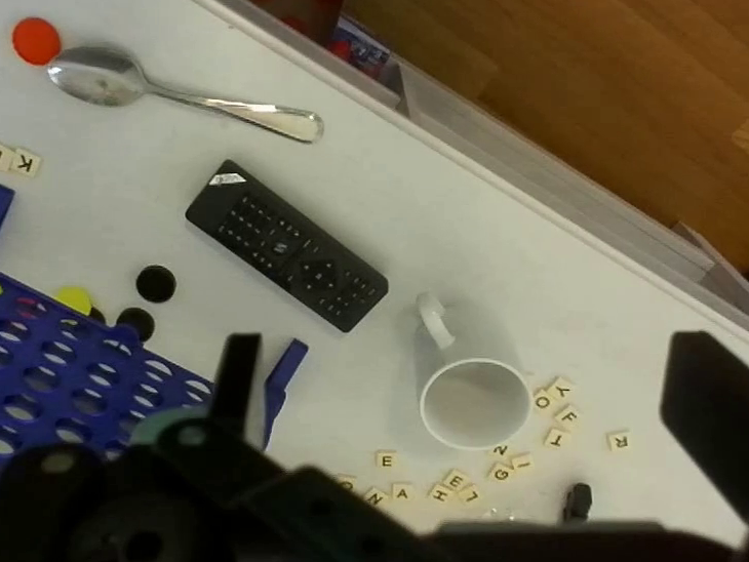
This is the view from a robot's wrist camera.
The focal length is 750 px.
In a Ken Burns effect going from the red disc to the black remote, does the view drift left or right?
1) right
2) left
1
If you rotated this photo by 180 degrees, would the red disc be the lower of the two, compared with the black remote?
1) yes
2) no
1
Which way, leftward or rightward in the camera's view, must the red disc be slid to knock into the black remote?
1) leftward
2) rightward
2
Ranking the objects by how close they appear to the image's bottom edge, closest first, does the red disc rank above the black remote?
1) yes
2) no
2
